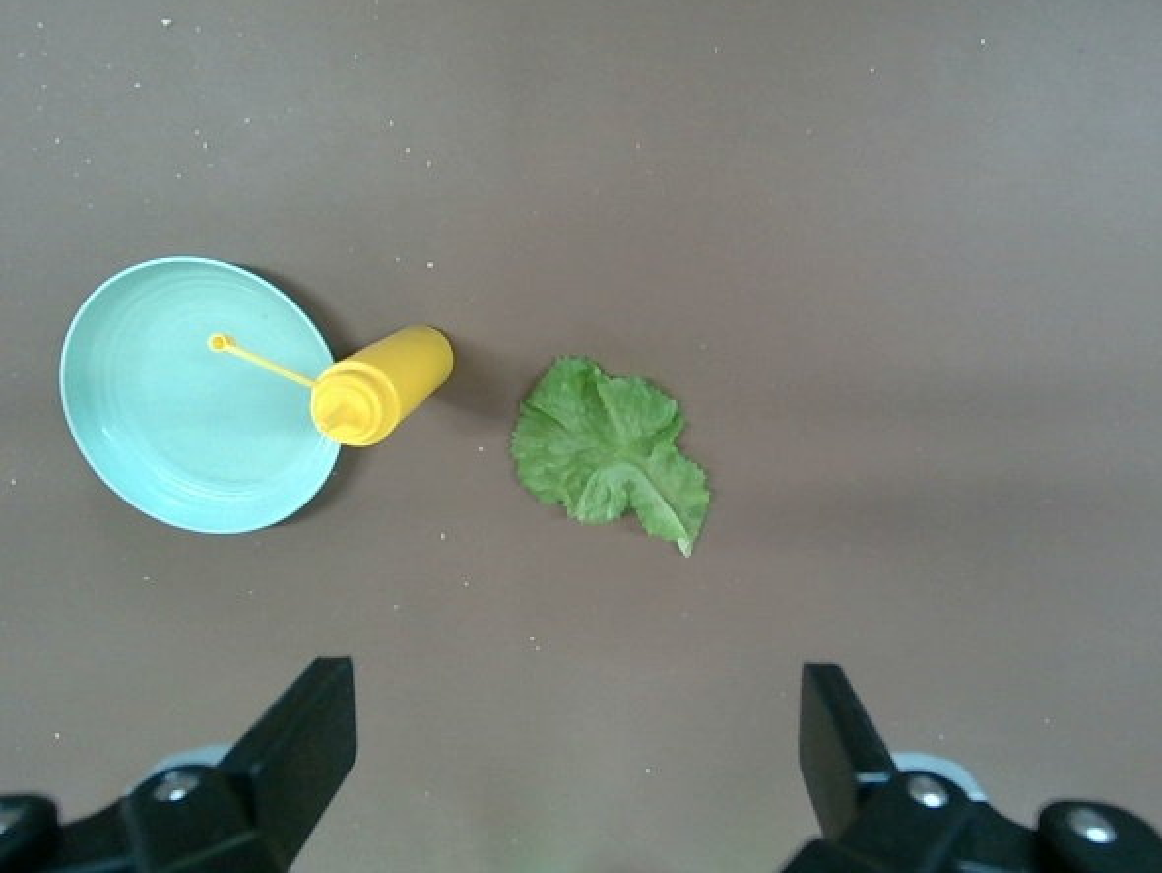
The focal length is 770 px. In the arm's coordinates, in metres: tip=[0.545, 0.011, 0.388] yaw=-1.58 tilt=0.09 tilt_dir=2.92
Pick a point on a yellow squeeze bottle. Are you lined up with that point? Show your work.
Yellow squeeze bottle: pixel (365, 395)
Where the gripper would land: (625, 374)
Offset right in the picture ≈ -0.132 m
Offset up in the picture ≈ 0.016 m, ignoring height (the point only appears below the landing spot because of the viewpoint)
Picture right, in the arm's axes = (cos(yaw), sin(yaw)) = (cos(-1.58), sin(-1.58)) = (-0.009, -1.000)
Picture up, in the arm's axes = (-sin(yaw), cos(yaw)) = (1.000, -0.009)
Move = offset right * picture right + offset up * picture up = -0.132 * (-0.009, -1.000) + 0.016 * (1.000, -0.009) = (0.017, 0.132) m
Goal = tip + move = (0.545, 0.011) + (0.017, 0.132) = (0.562, 0.143) m
Distance to move = sqrt(0.017^2 + 0.132^2) = 0.133 m
Lined up (within 0.02 m)? 0.133 >= 0.02, so no
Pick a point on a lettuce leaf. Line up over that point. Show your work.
Lettuce leaf: pixel (597, 454)
Where the gripper would land: (625, 374)
Offset right in the picture ≈ -0.020 m
Offset up in the picture ≈ -0.056 m
Picture right, in the arm's axes = (cos(yaw), sin(yaw)) = (cos(-1.58), sin(-1.58)) = (-0.009, -1.000)
Picture up, in the arm's axes = (-sin(yaw), cos(yaw)) = (1.000, -0.009)
Move = offset right * picture right + offset up * picture up = -0.020 * (-0.009, -1.000) + (-0.056) * (1.000, -0.009) = (-0.056, 0.021) m
Goal = tip + move = (0.545, 0.011) + (-0.056, 0.021) = (0.489, 0.032) m
Distance to move = sqrt((-0.056)^2 + 0.021^2) = 0.060 m
Lined up before moving (within 0.02 m)? 0.060 >= 0.02, so no
